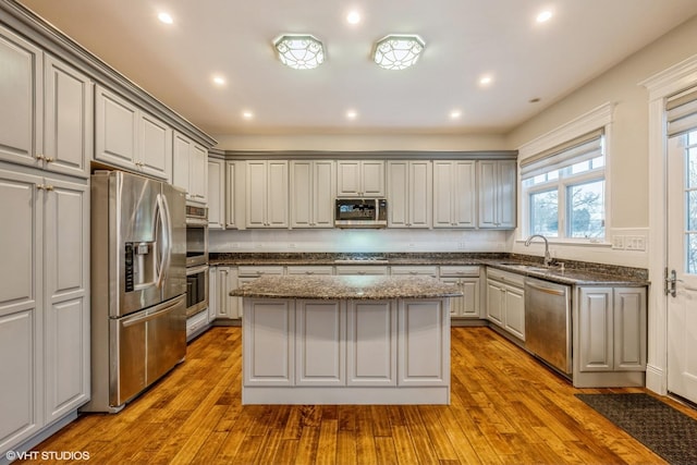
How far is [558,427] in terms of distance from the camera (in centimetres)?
213

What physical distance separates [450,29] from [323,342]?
2667 millimetres

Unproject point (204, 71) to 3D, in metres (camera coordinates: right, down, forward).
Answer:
(-1.46, -1.63, 3.11)

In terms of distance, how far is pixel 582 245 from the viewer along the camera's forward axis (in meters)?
3.43

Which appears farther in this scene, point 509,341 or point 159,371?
point 509,341

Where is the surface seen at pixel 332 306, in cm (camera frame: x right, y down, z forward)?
(-12, 57, 237)

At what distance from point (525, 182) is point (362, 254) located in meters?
2.73

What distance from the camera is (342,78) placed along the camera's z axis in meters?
3.25

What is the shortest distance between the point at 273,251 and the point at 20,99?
11.7 feet

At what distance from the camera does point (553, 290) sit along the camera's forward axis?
114 inches

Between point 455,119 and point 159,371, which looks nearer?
point 159,371

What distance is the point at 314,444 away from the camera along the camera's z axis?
194 centimetres

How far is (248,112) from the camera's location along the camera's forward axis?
13.7 ft

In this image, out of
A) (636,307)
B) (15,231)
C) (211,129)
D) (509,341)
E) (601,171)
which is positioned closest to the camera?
(15,231)

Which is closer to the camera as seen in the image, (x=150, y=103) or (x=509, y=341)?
(x=150, y=103)

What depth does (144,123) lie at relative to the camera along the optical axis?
2.85m

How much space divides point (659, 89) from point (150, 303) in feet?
15.1

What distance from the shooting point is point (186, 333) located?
3480 millimetres

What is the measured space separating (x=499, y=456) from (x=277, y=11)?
3.32 metres

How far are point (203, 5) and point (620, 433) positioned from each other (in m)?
4.12

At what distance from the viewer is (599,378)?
8.82ft

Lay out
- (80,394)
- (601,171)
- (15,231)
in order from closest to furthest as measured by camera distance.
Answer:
(15,231)
(80,394)
(601,171)

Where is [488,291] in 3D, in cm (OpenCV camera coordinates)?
(201, 84, 442)
